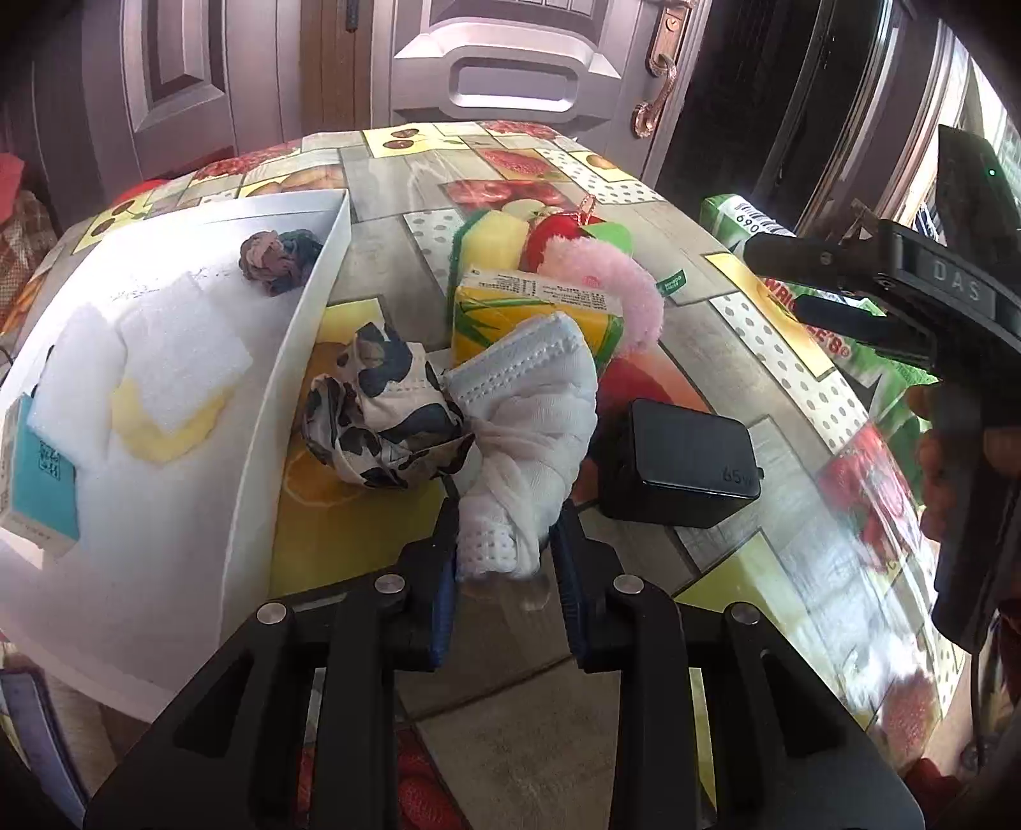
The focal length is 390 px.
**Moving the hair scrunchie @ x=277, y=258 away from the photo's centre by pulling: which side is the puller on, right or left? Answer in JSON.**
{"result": "left"}

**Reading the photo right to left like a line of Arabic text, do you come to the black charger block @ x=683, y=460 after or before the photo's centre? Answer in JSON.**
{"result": "before"}

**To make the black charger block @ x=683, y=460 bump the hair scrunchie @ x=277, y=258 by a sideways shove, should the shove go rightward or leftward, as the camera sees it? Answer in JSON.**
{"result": "leftward"}

